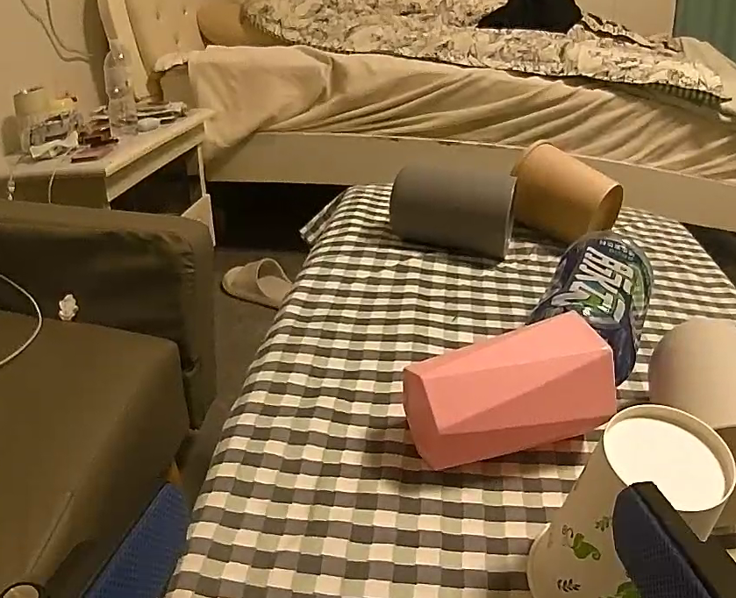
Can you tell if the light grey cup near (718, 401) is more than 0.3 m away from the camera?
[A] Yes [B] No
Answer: [B]
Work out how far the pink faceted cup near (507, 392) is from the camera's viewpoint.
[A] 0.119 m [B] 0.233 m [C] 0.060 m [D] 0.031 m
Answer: [B]
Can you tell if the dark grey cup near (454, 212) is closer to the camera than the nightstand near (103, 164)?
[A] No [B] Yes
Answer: [B]
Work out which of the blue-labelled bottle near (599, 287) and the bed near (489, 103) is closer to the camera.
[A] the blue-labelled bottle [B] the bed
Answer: [A]
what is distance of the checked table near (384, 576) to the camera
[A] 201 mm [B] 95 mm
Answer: [A]
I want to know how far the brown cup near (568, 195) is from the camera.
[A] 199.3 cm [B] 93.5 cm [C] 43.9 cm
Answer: [C]
